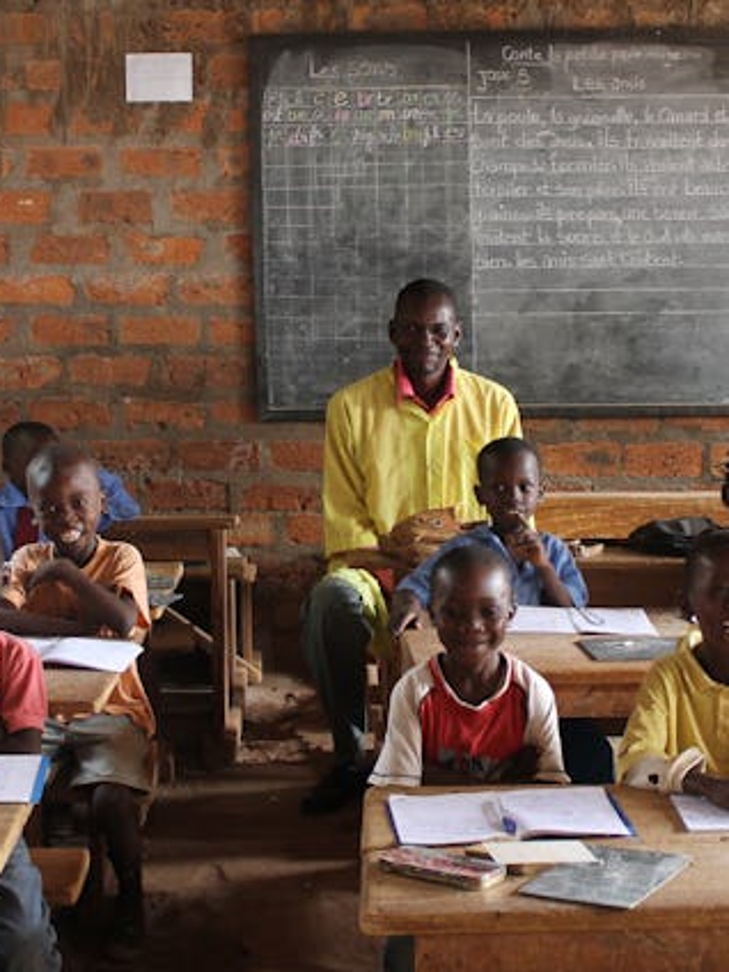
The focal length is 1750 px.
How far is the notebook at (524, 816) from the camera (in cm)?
237.7
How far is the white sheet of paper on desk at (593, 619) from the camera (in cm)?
371.9
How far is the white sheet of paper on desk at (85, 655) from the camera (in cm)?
342.0
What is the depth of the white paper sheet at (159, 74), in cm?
581.6
